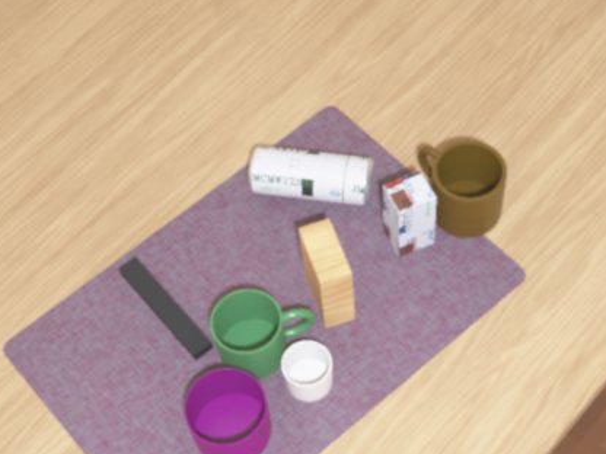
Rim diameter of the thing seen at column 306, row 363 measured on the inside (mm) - 47 millimeters
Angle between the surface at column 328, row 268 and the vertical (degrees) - 90 deg
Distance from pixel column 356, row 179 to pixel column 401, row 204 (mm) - 87 millimeters
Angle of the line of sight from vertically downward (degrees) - 32 deg
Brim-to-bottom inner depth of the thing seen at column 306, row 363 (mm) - 37 millimeters
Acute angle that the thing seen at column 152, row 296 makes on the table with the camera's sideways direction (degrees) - 51 deg
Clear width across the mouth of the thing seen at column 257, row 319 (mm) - 68 millimeters
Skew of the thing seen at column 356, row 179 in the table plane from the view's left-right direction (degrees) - 11 deg
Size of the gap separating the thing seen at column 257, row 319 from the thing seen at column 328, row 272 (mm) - 9 millimeters
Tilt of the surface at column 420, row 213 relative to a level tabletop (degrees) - 89 deg
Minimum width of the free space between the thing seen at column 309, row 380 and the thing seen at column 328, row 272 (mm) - 36 millimeters
